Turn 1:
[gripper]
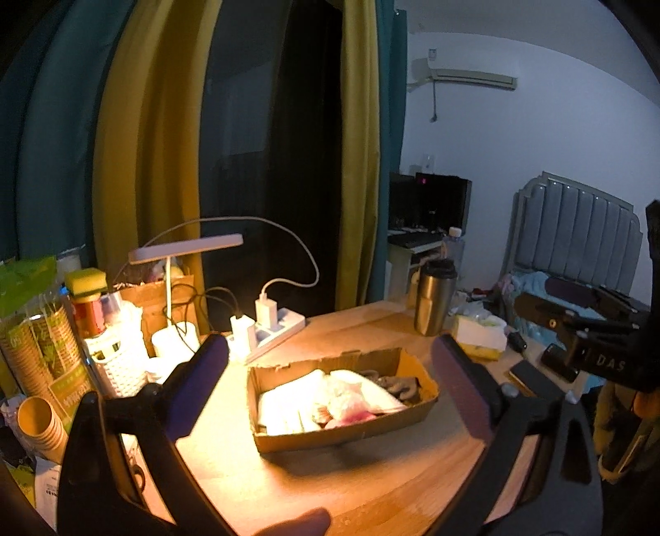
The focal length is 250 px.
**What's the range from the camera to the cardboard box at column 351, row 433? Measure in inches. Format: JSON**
{"result_in": 10.8}

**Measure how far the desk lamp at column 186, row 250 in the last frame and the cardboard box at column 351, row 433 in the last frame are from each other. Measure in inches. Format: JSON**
{"result_in": 11.9}

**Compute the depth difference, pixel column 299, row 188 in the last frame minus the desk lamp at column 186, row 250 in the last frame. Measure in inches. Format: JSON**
{"result_in": 33.0}

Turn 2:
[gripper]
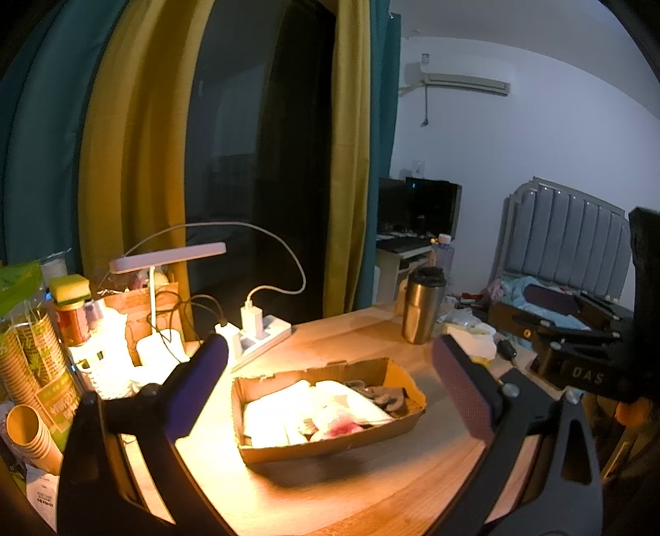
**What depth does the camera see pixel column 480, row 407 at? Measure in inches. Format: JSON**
{"result_in": 2.5}

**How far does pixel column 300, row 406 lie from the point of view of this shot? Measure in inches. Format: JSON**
{"result_in": 12.2}

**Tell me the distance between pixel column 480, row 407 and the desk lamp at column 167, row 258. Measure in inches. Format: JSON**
{"result_in": 11.3}

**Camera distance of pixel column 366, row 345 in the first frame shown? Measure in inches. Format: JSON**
{"result_in": 20.4}

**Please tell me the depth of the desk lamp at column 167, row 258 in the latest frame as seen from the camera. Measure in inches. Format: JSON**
{"result_in": 9.2}

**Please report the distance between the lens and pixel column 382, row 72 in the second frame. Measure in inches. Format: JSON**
{"result_in": 52.1}

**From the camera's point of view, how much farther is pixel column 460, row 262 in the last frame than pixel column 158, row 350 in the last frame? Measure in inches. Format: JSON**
{"result_in": 65.9}

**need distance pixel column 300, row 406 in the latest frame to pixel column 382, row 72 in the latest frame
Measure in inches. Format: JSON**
{"result_in": 73.7}

